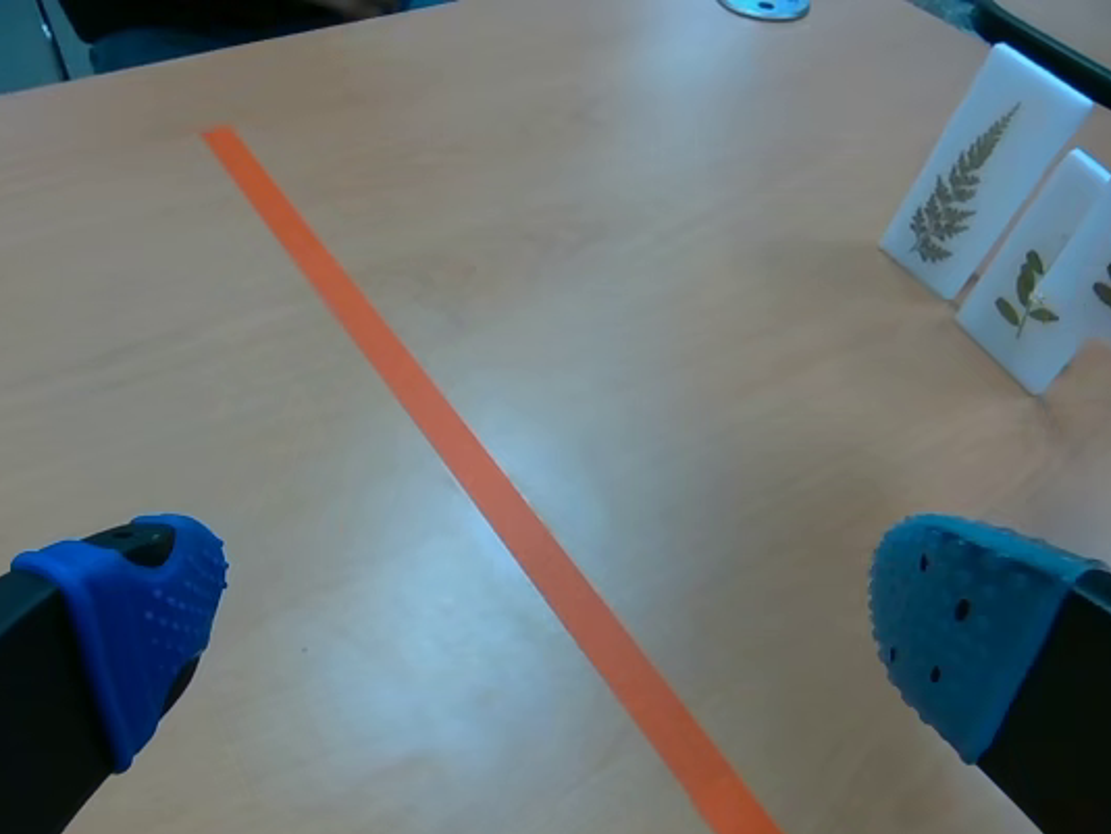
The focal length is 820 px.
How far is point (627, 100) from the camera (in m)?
0.526
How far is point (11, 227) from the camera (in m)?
0.423
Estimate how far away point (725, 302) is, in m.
0.421
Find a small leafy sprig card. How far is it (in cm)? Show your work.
Pixel: (1020, 115)
Edges: (937, 145), (1023, 203)
Span in pixels = sqrt((1023 - 937)^2 + (203 - 145)^2) = 104 px
True span: about 5.2 cm
Depth = focal length * true span / span in pixels = 820 * 5.2 / 104 = 41.0 cm
